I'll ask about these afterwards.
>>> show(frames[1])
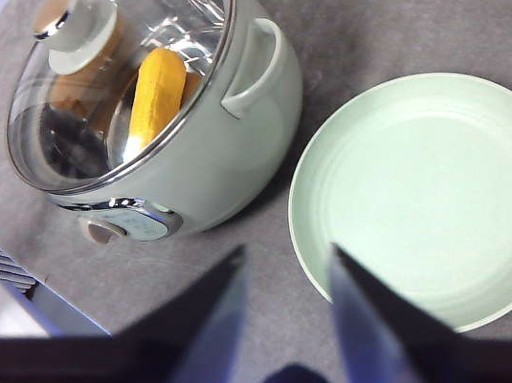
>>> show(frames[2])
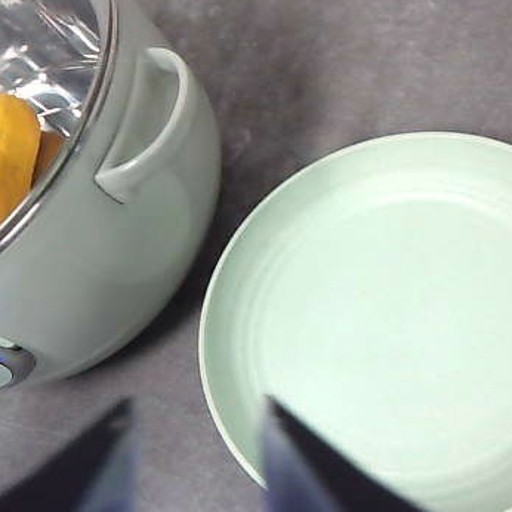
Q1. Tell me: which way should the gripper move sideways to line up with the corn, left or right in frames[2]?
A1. Left.

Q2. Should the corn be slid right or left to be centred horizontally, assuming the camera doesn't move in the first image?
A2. Right.

